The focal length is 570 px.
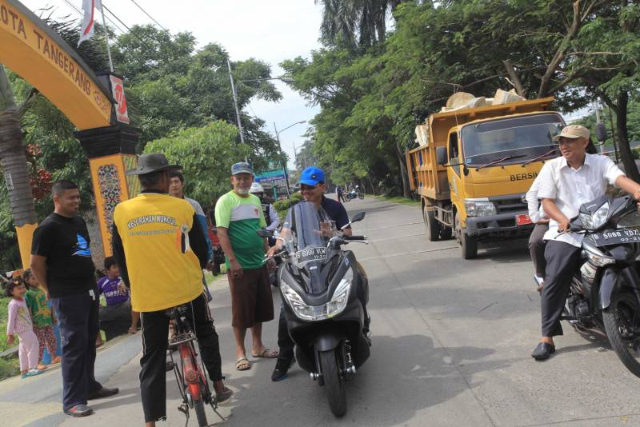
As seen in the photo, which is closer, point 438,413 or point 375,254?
point 438,413

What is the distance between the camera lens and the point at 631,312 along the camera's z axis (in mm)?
4094

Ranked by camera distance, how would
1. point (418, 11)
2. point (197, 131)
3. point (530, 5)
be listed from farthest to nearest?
point (197, 131) > point (418, 11) > point (530, 5)

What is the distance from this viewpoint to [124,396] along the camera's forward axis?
5.13 meters

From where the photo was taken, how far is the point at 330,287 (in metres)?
3.96

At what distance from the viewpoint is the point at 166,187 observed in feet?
12.9

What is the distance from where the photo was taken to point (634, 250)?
157 inches

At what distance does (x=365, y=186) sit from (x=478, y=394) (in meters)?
74.1

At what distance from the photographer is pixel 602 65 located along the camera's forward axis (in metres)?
14.6

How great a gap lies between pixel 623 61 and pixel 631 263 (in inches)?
409

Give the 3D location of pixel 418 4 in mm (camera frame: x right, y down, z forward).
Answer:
(3395, -7189, 19719)

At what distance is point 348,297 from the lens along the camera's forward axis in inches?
155

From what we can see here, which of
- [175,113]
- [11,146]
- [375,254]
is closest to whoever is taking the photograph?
[11,146]

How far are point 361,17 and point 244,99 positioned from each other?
350 inches

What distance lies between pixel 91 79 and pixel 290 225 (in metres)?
5.73

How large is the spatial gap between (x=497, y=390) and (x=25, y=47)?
6777 mm

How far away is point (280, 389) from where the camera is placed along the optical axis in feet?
15.3

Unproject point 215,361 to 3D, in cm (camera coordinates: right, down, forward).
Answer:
(-77, 110, 426)

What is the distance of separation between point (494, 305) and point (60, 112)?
8861mm

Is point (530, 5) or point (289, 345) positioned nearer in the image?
point (289, 345)

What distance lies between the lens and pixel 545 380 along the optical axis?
4086mm

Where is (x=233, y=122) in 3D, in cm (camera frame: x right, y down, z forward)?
(-529, -554, 3500)

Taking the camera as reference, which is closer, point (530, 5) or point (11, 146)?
point (11, 146)
